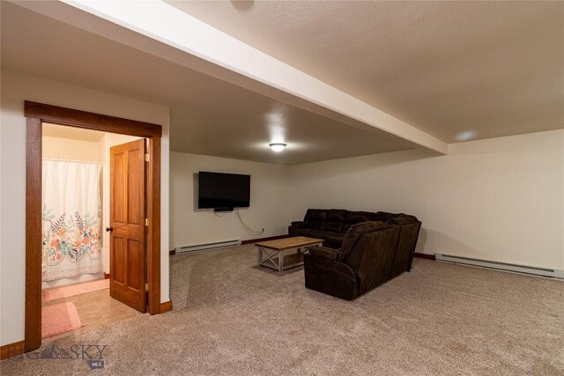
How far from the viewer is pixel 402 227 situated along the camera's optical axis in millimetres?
4062

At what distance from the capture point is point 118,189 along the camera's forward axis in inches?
136

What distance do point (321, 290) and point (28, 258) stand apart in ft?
10.3

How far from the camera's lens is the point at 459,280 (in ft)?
13.7

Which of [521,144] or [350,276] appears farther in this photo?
[521,144]

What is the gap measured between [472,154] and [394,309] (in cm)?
364

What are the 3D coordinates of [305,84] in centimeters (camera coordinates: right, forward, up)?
(20, 228, 88)

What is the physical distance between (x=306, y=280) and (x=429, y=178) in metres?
3.61

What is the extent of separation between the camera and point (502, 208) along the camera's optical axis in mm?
4746

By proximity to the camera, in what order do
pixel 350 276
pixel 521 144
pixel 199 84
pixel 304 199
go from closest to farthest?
1. pixel 199 84
2. pixel 350 276
3. pixel 521 144
4. pixel 304 199

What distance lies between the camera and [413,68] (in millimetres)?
2201

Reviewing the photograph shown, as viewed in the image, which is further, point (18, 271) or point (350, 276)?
point (350, 276)

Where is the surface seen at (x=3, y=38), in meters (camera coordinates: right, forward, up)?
(-1.83, 1.75, 0.98)

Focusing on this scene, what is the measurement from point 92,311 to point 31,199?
5.24 ft

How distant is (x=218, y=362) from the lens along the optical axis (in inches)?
84.6

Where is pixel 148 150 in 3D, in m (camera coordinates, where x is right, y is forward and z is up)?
(-1.53, 3.05, 0.43)

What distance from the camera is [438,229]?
18.0ft

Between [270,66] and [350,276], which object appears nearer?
[270,66]

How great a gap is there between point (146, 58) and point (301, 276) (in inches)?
144

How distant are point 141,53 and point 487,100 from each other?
136 inches

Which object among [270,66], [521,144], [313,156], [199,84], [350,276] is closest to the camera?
[270,66]

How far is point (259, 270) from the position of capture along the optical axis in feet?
15.4

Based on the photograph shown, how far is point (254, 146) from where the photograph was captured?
17.8 feet
